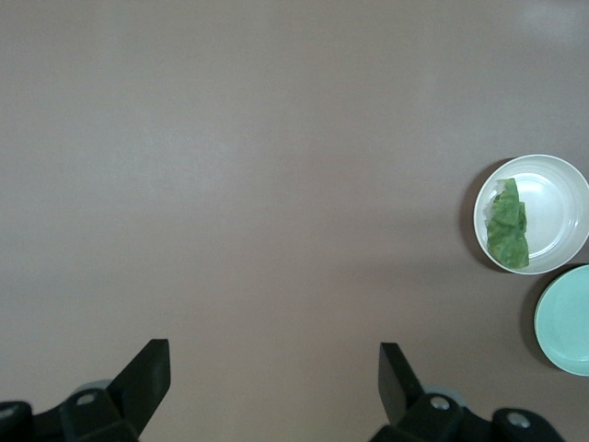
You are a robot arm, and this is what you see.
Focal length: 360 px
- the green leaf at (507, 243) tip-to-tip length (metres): 0.13
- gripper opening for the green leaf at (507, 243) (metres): 0.06
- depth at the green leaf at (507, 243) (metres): 0.58
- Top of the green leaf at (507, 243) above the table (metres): 0.03
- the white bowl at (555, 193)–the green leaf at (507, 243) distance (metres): 0.12
